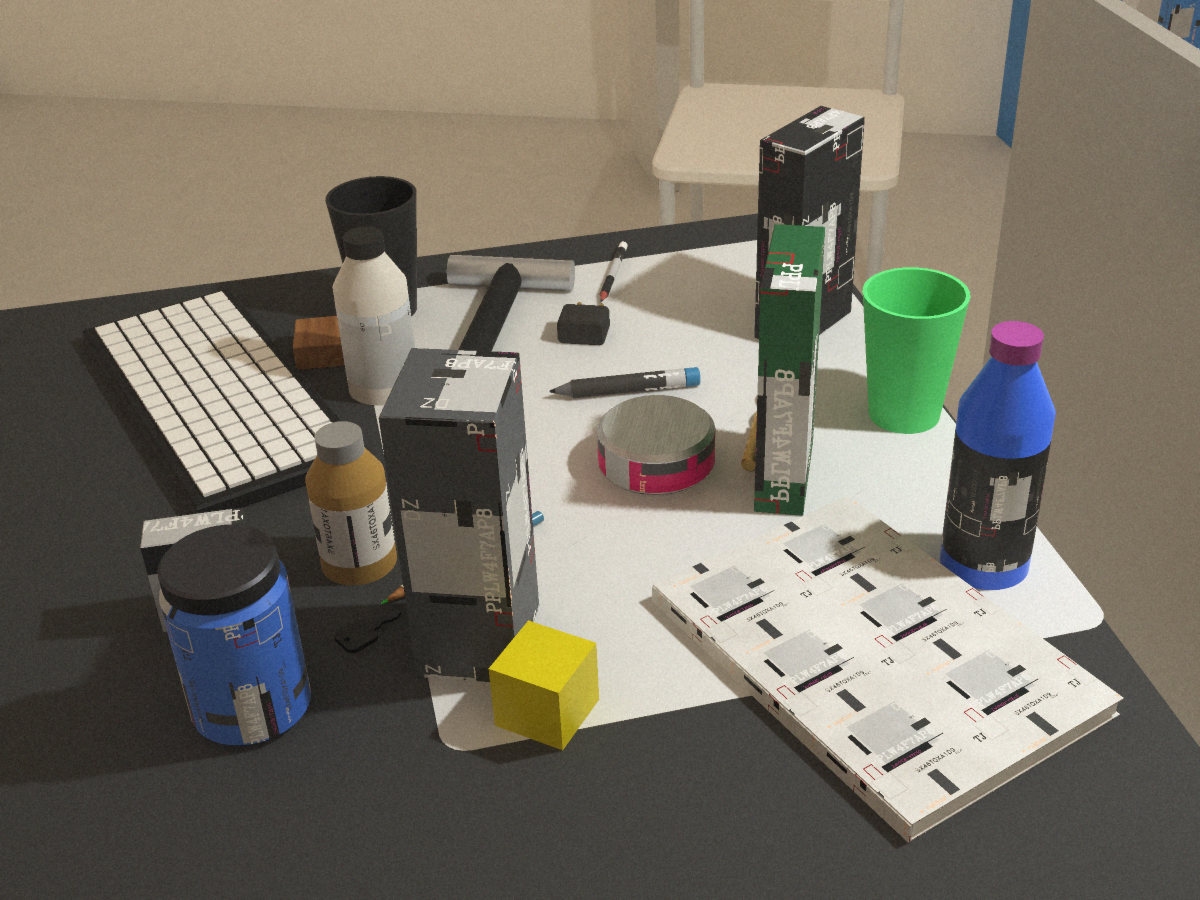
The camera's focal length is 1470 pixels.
The photo places the can near (656, 444) at a depth of 103 cm.
In terms of distance to the camera, between the book near (885, 663) and the bottle near (372, 316) the larger belongs to the bottle.
The camera sees the surface at (1141, 772) at a depth of 81 cm.
Looking through the camera, the box near (788, 367) is about 95 cm away.
The depth of the surface at (898, 429) is 109 cm.
The camera sees the surface at (746, 362) at a depth of 118 cm.
